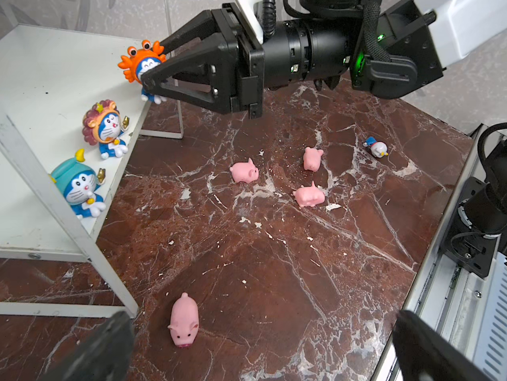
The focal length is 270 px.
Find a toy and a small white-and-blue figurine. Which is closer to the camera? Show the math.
Toy: pixel (184, 319), depth ≈ 30.2 cm
Small white-and-blue figurine: pixel (77, 181), depth ≈ 18.6 cm
Depths: 18.6 < 30.2
Closer: small white-and-blue figurine
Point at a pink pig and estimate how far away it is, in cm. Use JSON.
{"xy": [245, 172], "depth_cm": 44.6}
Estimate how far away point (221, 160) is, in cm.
48.2
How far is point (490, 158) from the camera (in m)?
0.40
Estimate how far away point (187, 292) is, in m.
0.34
